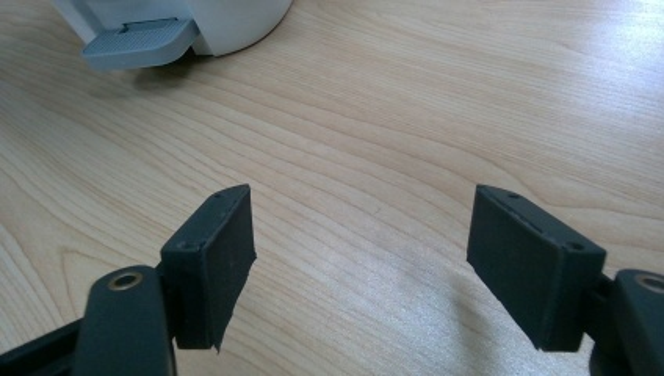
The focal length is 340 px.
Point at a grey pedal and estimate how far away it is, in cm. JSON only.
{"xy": [147, 43], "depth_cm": 20.4}
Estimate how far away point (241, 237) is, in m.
0.088
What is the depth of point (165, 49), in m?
0.198
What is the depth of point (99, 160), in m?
0.193
